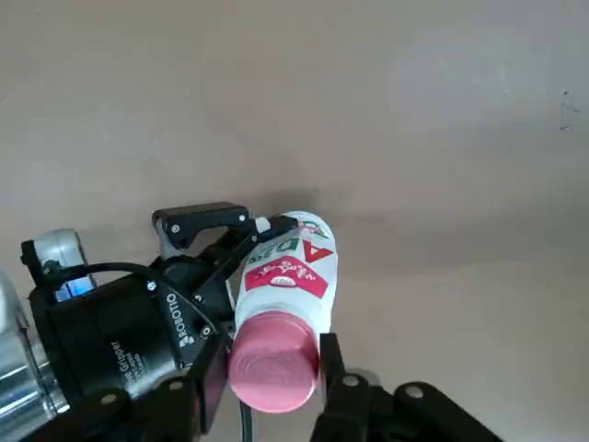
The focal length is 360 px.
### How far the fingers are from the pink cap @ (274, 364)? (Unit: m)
0.009

